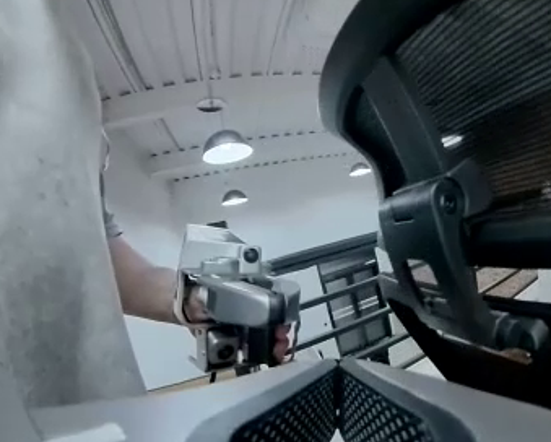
<question>What's the distance from my viewpoint to the point at (236, 54)? Measure in m. Leave out the unit.</question>
<answer>2.4</answer>
<question>please estimate depth for the point at (358, 182)
Measure in m. Leave out the unit.</question>
<answer>6.6</answer>
<question>camera to the point at (234, 77) distance pls
Measure in m. Leave out the unit.</question>
<answer>2.7</answer>
<question>Find the distance between the point at (174, 184) and the point at (358, 182). Measure in m. Leave out the unit.</question>
<answer>4.8</answer>
<question>How far back from the lens is the point at (174, 184)? Measure in m. Leave out the unit.</question>
<answer>6.0</answer>
<question>is the point at (190, 138) further away than 3 m from cam
(yes/no)</question>
<answer>yes</answer>
